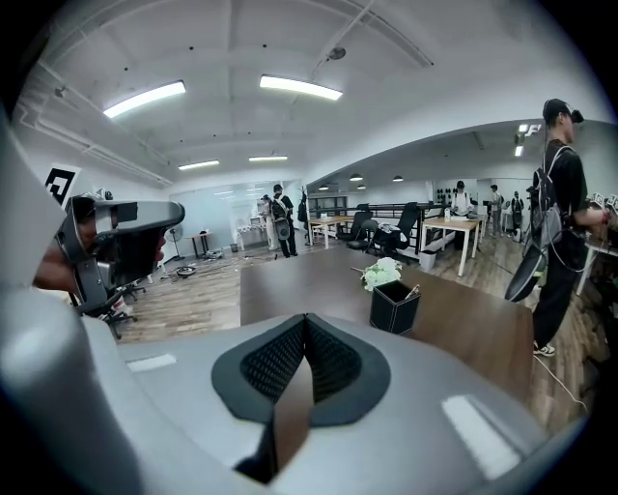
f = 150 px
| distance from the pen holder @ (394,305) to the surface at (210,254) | 4.76 m |
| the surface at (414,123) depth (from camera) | 1.63 m |
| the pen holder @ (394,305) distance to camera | 0.27 m |
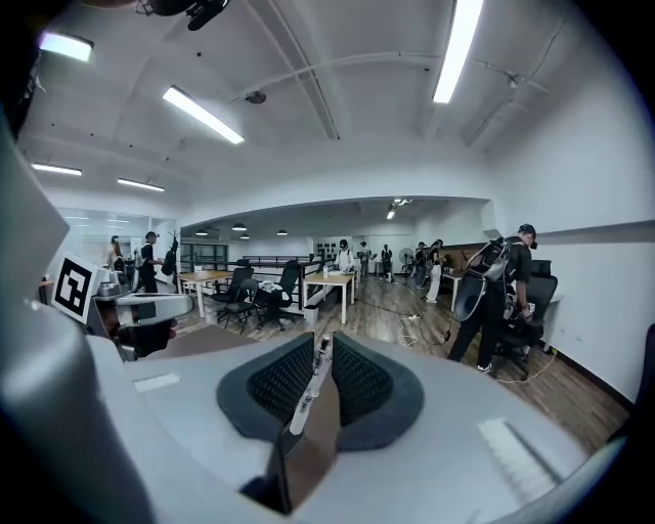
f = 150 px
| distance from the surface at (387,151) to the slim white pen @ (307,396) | 3.02 m |
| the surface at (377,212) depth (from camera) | 4.78 m |
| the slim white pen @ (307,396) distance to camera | 0.40 m |
